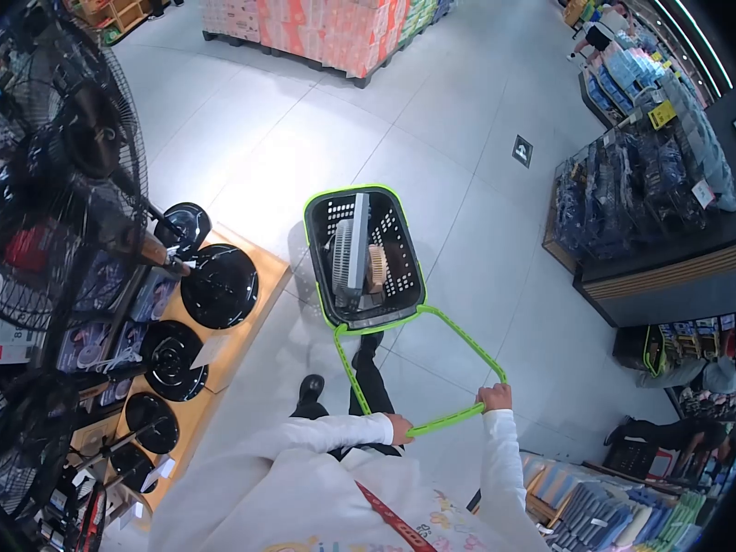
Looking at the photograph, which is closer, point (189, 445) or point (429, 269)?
point (189, 445)

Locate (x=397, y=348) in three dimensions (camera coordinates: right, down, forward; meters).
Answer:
(0.148, 0.351, 1.344)

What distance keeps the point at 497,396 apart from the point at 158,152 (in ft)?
6.535

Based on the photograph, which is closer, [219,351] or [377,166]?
[219,351]

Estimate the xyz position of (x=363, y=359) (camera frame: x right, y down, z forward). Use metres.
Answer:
(-0.017, 0.376, 1.250)

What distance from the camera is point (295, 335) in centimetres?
128.2

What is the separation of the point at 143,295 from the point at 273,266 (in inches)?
21.96

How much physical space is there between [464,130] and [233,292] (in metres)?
1.749

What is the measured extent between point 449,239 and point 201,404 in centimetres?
147.3

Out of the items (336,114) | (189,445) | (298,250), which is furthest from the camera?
(336,114)

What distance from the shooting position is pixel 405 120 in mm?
1619

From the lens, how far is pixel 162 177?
1.244 metres

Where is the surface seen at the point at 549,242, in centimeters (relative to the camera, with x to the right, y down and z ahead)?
(123.4, -22.4, 162.4)

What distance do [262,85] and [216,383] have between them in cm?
177.2

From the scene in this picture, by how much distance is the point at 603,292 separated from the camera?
1510 mm

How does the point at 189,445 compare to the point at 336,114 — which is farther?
the point at 336,114

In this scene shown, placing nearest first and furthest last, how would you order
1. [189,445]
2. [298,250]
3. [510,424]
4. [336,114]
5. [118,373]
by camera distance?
[510,424] → [118,373] → [189,445] → [298,250] → [336,114]

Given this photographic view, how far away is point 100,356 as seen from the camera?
0.644 metres

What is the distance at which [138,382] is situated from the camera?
2.938 ft

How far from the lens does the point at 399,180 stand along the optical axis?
151.3cm

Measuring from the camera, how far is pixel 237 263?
3.791 ft

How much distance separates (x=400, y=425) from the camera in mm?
499

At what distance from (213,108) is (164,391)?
1666 mm
